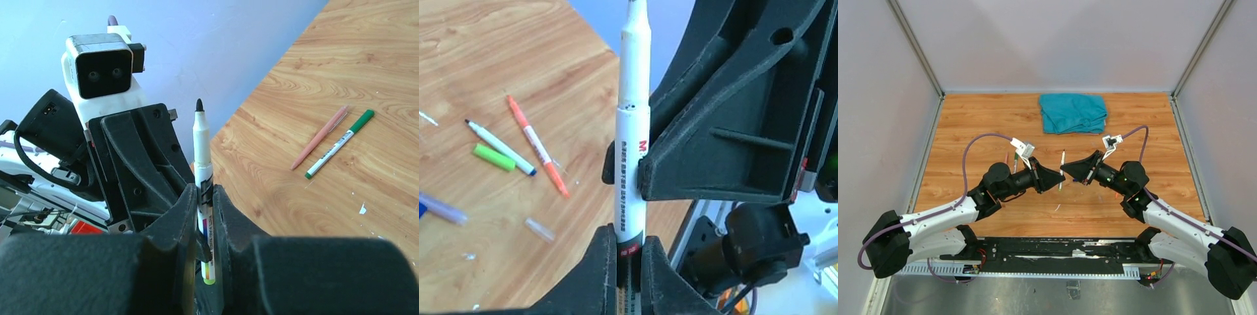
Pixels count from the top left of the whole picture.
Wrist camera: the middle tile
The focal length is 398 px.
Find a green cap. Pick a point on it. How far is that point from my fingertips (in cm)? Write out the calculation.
Where the fingertips would meet: pixel (631, 240), depth ≈ 14.9 cm
Green cap: pixel (493, 157), depth ≈ 39.2 cm
Ahead = object depth - fingertip depth = 39.2 - 14.9 = 24.3 cm
Right of the fingertips ≈ -13.8 cm
Down from the fingertips ≈ -5.1 cm
Straight-line distance = √(ahead² + right² + down²) = √(24.3² + (-13.8)² + (-5.1)²) = 28.4 cm
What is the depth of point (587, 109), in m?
0.545
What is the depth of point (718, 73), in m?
0.138
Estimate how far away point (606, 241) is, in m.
0.125
